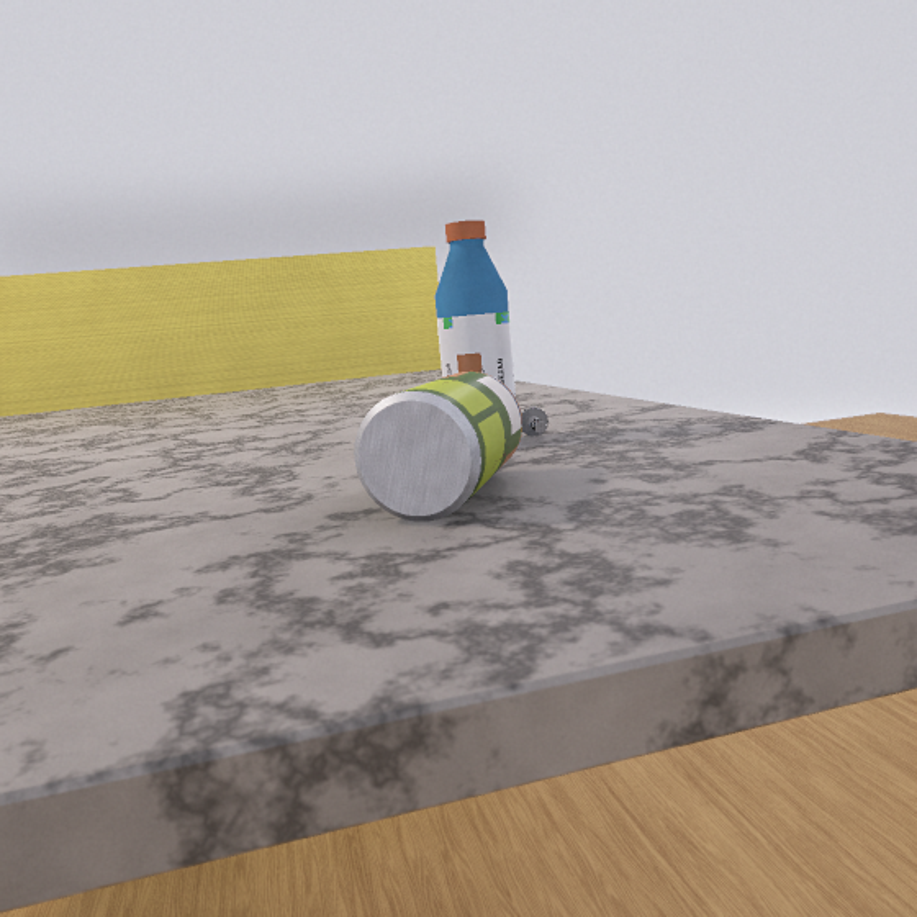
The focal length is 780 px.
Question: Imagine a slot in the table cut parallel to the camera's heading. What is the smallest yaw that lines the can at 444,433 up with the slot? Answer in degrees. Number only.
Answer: 16

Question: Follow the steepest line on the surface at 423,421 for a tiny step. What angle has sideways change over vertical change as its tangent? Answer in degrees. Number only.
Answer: 0

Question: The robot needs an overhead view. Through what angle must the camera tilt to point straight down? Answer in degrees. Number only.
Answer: 80

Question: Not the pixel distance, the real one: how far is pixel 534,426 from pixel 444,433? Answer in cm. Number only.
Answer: 23.0

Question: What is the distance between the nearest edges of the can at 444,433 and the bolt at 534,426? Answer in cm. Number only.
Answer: 10.4

